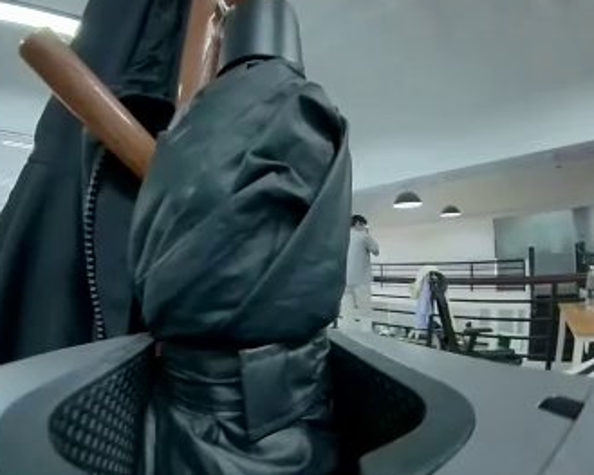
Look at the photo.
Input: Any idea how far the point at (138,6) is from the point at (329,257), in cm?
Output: 26.2 cm
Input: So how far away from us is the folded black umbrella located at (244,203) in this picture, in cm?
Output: 7.9 cm
